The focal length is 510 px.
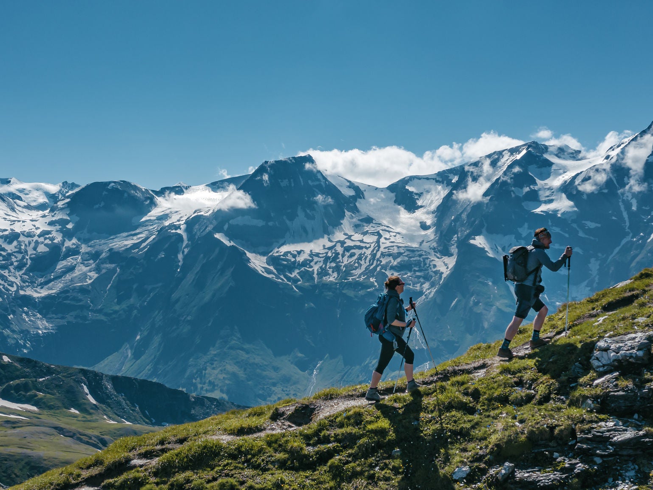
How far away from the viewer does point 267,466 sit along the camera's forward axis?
15.6 metres

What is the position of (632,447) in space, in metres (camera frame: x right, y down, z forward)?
(7.63, 5.05, 12.12)

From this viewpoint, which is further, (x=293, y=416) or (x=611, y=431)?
(x=293, y=416)

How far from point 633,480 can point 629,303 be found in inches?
455

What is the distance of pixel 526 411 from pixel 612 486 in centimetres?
349

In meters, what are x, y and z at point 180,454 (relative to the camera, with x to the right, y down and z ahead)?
(-4.62, 6.68, 16.71)

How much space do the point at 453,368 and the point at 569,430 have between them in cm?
690

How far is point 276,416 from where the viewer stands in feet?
62.8

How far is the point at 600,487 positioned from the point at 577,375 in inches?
179

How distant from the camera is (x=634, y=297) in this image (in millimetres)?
21183

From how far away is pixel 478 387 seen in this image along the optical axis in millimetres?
17054

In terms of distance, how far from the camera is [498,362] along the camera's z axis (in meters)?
19.4

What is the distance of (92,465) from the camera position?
17.5 metres

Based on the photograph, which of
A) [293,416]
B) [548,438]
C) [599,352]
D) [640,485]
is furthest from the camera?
[293,416]

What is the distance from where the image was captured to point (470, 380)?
713 inches

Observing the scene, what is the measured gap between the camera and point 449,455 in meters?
14.1

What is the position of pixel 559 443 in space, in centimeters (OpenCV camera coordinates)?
(622, 528, 1309)

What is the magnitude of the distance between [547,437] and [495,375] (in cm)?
445

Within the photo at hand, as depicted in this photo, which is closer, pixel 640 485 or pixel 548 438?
pixel 640 485

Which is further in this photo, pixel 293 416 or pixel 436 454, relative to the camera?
pixel 293 416

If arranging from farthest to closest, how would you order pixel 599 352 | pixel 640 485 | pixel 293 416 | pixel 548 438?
pixel 293 416
pixel 599 352
pixel 548 438
pixel 640 485

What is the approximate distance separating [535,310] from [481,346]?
20.2ft

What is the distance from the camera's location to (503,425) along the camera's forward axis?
1447 cm
